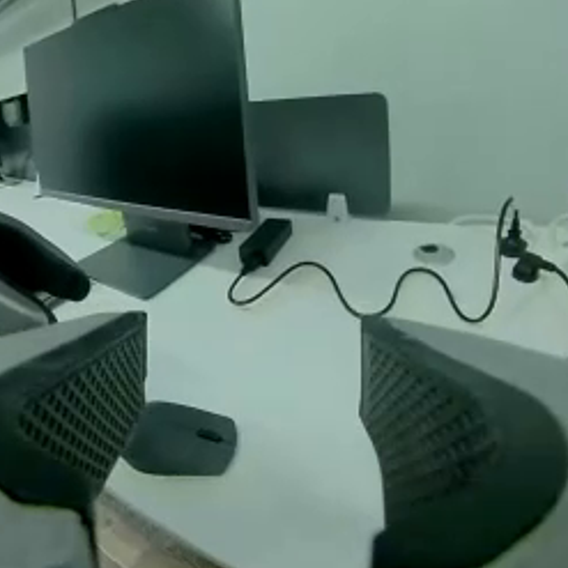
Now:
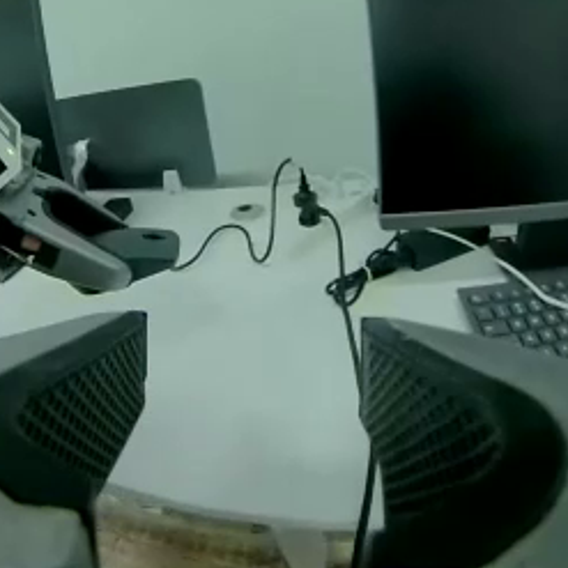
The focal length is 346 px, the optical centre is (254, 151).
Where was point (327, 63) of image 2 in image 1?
[513, 87]
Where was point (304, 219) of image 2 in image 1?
[521, 272]
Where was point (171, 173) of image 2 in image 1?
[337, 197]
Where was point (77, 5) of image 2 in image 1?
hidden
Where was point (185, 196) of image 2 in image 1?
[352, 226]
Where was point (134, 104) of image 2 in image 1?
[307, 116]
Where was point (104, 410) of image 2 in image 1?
on the gripper
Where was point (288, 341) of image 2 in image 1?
hidden
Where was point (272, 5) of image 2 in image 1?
[454, 18]
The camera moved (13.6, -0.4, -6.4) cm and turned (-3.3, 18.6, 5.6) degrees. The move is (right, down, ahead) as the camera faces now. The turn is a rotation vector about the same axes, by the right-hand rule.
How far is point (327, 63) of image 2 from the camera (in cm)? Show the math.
Same point in image 1: (513, 87)
Lens distortion: too large to triangulate
Estimated depth ≈ 88.5 cm
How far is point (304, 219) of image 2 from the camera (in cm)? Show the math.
Same point in image 1: (521, 272)
Lens distortion: too large to triangulate
Estimated depth ≈ 51.2 cm
